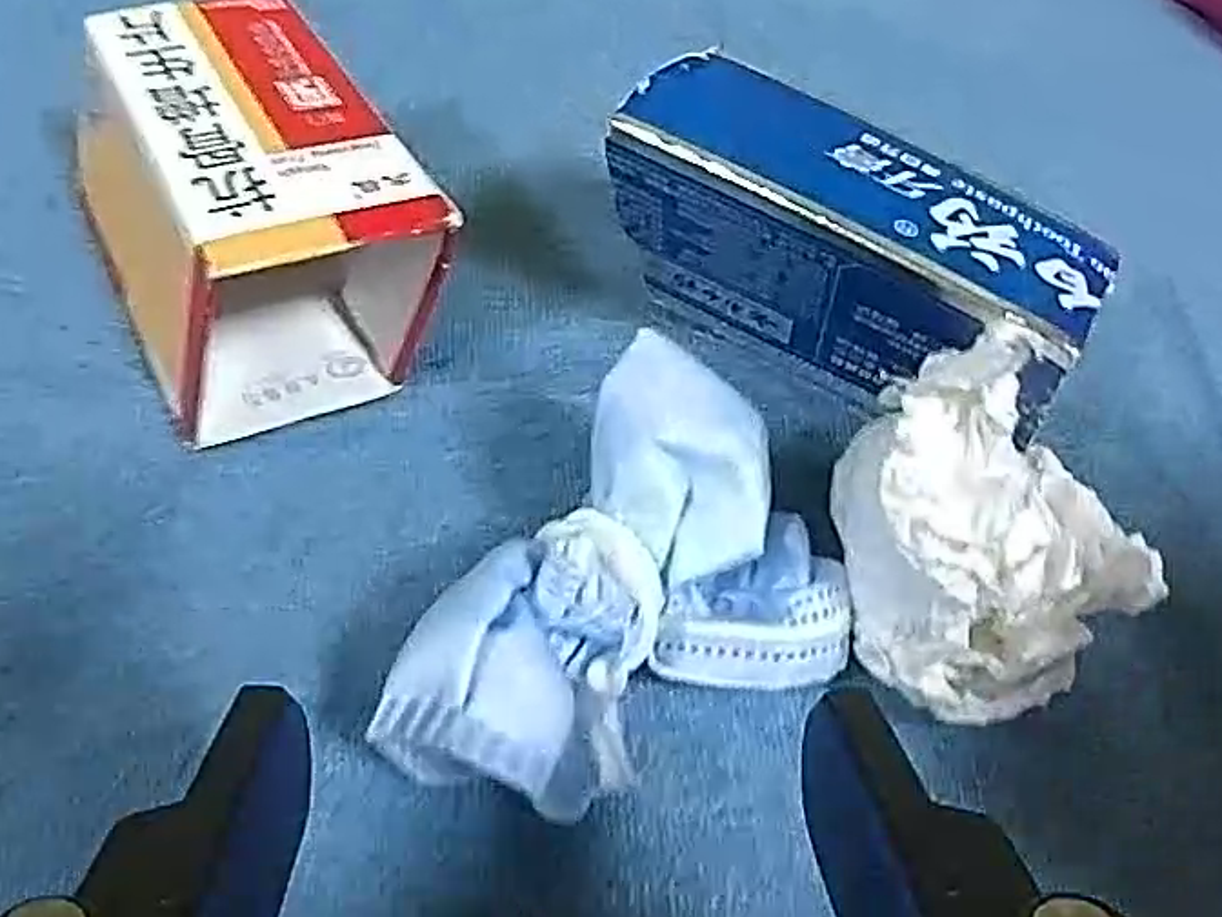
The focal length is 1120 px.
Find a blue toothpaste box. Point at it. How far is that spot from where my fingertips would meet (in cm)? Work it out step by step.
Where the fingertips would meet: at (544, 718), depth ≈ 13.1 cm
Blue toothpaste box: at (851, 235), depth ≈ 17.5 cm
Ahead = object depth − fingertip depth = 17.5 − 13.1 = 4.4 cm
Right of the fingertips ≈ 5.0 cm
Down from the fingertips ≈ -6.6 cm
Straight-line distance = √(ahead² + right² + down²) = √(4.4² + 5.0² + (-6.6)²) = 9.4 cm
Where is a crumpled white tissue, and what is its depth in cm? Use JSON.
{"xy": [979, 563], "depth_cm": 15.1}
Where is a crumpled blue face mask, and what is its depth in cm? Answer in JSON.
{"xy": [606, 590], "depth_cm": 15.7}
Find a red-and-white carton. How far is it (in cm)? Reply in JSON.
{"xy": [260, 208], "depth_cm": 18.0}
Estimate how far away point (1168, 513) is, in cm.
21.6
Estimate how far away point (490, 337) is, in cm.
22.9
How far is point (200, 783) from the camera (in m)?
0.097
